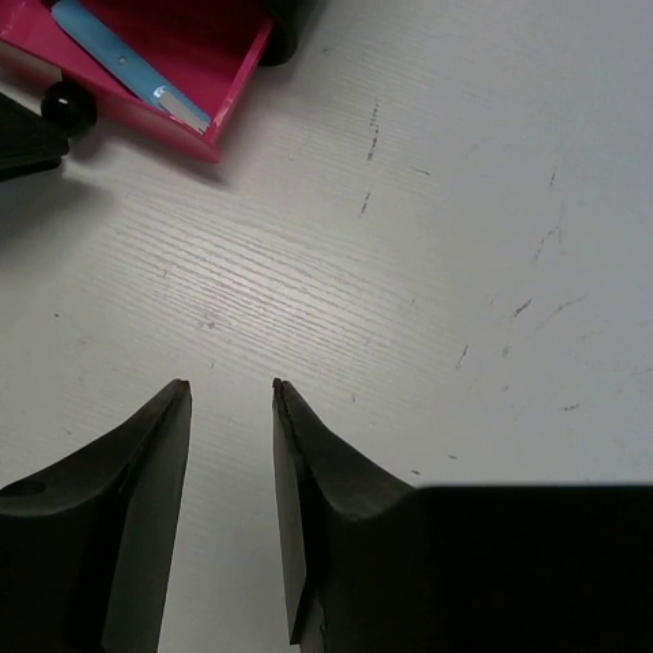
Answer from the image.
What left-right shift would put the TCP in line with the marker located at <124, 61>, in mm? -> Around 70 mm to the left.
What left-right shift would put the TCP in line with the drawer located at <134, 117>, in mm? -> Around 62 mm to the left.
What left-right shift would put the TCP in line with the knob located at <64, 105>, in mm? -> Around 97 mm to the left.
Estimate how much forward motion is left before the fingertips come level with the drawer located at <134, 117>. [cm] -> Around 20.0 cm to go.
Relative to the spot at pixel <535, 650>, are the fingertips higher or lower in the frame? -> In the frame, the fingertips appear higher than the spot at pixel <535, 650>.
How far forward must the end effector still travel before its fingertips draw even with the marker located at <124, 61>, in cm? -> I'd say 23.4 cm.
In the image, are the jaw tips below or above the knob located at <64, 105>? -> In the image, the jaw tips are below the knob located at <64, 105>.
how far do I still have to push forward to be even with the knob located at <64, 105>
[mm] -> 196 mm along the approach axis.
